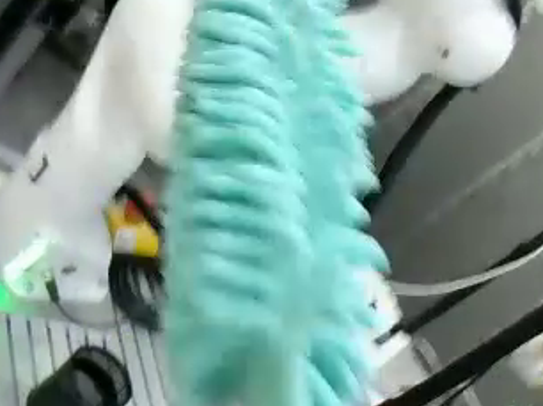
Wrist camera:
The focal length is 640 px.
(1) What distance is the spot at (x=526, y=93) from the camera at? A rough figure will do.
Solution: 2.4 meters.
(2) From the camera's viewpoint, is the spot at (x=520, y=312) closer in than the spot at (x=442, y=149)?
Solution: Yes.
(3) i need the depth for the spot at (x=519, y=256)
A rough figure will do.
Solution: 1.2 meters.
